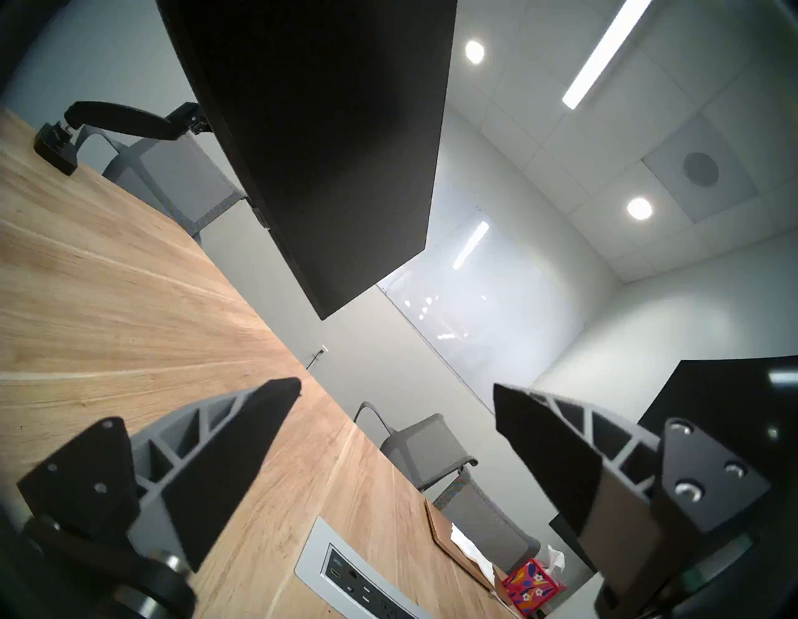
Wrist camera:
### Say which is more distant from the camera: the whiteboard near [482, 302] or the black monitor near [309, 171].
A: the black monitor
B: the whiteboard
B: the whiteboard

